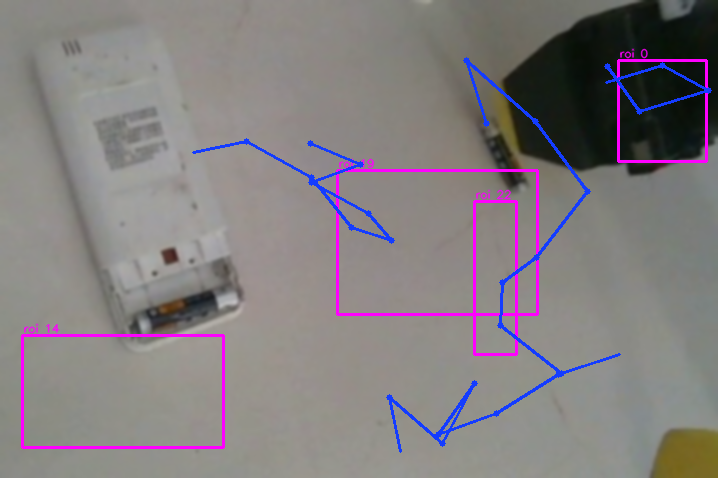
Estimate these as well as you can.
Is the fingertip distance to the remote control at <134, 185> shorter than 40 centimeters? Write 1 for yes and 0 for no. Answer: 1
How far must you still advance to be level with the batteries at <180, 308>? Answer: 16.5 centimeters
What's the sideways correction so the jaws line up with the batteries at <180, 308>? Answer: 4.7 centimeters left
